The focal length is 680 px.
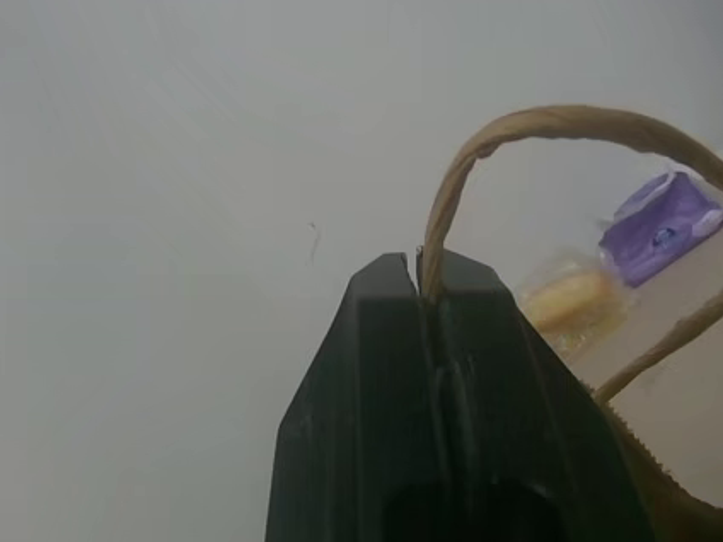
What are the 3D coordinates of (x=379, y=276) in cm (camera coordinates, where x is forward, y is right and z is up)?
(8.3, 0.2, -0.1)

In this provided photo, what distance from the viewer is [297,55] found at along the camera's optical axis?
0.78m

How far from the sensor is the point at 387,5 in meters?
0.80

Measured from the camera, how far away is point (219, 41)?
0.77 m

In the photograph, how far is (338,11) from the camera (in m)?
0.79

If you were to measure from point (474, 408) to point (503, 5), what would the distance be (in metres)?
0.87

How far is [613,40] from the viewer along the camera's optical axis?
2.898 ft

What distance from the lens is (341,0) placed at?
79.2cm

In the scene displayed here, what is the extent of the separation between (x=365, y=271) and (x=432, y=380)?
2.2 centimetres

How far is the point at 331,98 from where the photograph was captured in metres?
0.78

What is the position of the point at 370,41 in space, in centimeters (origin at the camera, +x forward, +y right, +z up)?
(79.5, 1.1, 27.6)

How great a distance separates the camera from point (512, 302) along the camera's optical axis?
77mm

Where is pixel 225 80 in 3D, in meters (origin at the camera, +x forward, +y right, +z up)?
(0.768, -0.157, 0.221)

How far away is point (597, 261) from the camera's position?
677 mm
